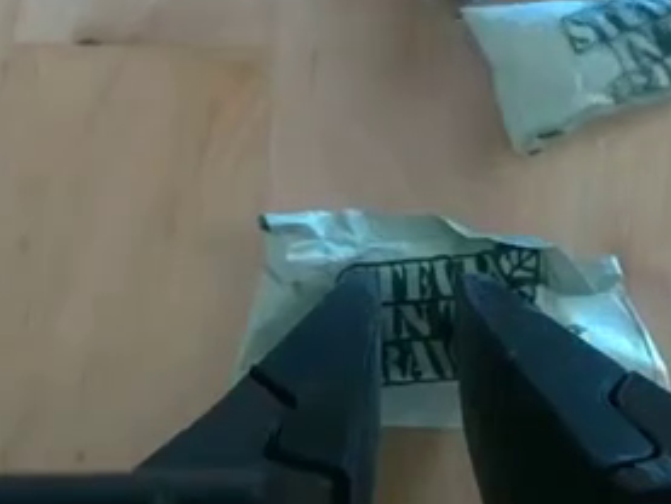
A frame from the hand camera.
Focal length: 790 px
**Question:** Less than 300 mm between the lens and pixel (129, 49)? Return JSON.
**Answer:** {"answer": true}

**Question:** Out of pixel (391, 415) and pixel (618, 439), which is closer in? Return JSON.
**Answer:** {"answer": "pixel (618, 439)"}

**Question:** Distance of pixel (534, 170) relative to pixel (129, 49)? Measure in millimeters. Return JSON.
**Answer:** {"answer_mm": 64}

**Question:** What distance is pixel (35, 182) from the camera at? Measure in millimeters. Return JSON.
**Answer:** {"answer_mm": 115}

